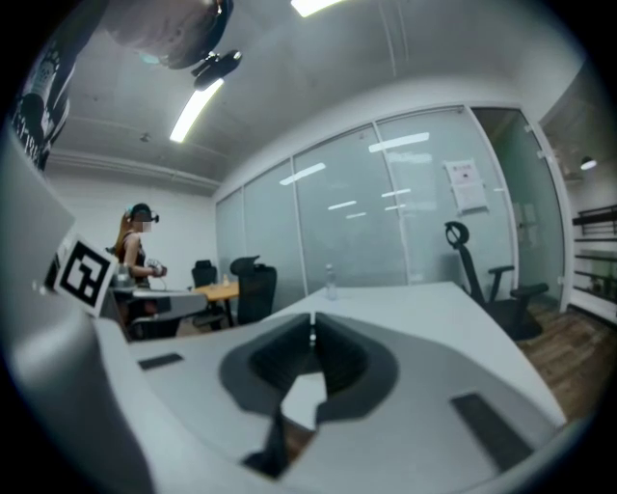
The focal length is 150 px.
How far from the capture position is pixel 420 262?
106.4 cm

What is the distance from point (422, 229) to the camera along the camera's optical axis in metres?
1.05

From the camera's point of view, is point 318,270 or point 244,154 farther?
point 244,154

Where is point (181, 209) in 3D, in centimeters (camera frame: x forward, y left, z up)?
(238.2, 275.2, 72.8)

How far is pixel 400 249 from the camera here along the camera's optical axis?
115.6 centimetres

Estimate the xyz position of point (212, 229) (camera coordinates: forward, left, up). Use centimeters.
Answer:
(286.0, 224.6, 34.3)

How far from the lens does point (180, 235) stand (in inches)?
91.60

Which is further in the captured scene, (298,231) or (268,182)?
(268,182)

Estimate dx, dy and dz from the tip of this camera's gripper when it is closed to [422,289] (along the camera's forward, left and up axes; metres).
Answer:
(0.645, -0.698, -0.232)

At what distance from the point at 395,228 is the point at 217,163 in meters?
4.04

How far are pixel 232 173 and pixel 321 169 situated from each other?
2.04 meters

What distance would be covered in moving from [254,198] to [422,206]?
2.17 metres

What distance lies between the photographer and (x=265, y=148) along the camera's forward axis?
79.86 inches

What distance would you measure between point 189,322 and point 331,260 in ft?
9.15

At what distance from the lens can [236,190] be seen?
2.40 metres

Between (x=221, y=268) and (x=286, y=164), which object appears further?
(x=221, y=268)

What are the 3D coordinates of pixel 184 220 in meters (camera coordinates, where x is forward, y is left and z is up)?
(2.417, 2.672, 0.501)

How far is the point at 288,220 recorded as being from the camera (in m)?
1.78

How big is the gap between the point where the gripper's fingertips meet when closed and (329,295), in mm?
848

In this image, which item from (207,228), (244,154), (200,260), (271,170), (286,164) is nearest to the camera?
(286,164)

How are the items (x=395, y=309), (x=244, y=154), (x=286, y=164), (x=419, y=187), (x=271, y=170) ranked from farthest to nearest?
(x=244, y=154) > (x=271, y=170) > (x=286, y=164) > (x=419, y=187) > (x=395, y=309)

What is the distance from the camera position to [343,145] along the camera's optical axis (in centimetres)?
139.6

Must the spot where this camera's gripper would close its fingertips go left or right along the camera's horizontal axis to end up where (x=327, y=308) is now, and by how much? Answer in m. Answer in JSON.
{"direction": "right", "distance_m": 0.093}

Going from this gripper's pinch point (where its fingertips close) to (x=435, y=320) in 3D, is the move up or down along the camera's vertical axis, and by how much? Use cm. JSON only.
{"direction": "down", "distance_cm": 24.1}

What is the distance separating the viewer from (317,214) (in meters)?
1.57

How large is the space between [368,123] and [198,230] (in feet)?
11.49

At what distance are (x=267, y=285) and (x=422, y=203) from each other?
142.2cm
